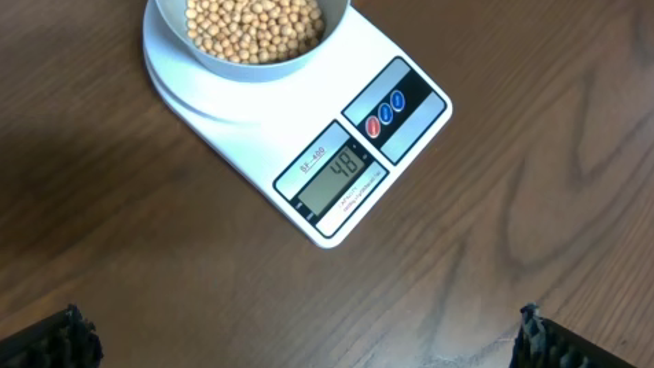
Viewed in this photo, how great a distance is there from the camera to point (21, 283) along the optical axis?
282mm

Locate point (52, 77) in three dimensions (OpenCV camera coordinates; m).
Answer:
(-0.203, -0.079, 0.319)

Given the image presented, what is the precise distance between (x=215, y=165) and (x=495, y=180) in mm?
216

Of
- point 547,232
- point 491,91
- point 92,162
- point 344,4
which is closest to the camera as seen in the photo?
point 344,4

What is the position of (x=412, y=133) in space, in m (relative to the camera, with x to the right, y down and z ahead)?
(0.063, -0.037, 0.335)

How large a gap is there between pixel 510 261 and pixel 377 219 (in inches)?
4.19

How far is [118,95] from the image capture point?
324 mm

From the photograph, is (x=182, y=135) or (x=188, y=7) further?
(x=182, y=135)

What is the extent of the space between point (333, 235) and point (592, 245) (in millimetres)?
209

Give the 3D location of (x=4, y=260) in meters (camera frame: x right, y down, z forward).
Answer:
(-0.214, 0.051, 0.284)

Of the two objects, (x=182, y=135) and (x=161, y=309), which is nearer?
(x=161, y=309)

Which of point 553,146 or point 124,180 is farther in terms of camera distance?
point 553,146

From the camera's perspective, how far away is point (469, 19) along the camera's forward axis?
15.33 inches

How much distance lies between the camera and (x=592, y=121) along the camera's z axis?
384 mm

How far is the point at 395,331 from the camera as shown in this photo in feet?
1.030

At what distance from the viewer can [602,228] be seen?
0.360 metres

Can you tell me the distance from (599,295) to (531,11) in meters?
0.247

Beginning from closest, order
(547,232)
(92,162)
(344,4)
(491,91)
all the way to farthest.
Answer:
(344,4) → (92,162) → (547,232) → (491,91)

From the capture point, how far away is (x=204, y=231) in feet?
1.016

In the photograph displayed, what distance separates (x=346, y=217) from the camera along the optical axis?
1.025 ft

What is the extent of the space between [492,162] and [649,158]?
0.466ft

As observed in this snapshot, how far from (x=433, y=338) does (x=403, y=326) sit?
2.3 centimetres

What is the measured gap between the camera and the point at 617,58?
0.404 metres
